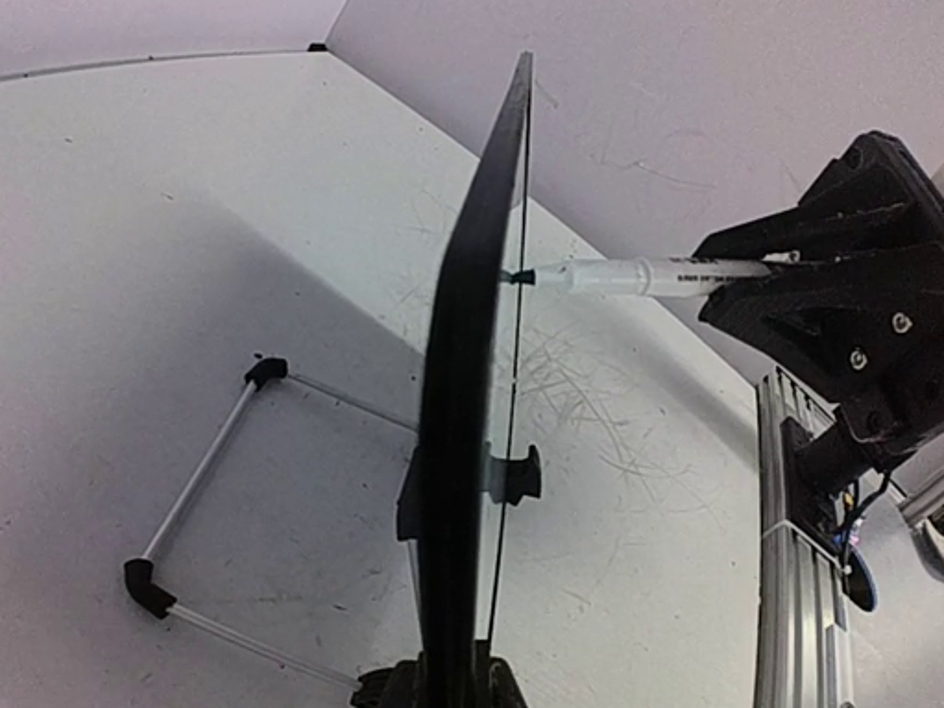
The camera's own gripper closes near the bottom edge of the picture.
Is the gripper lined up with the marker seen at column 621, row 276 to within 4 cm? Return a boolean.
False
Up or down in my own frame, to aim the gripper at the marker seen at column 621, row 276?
Up
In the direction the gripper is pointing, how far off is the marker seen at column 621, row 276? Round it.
About 8 cm
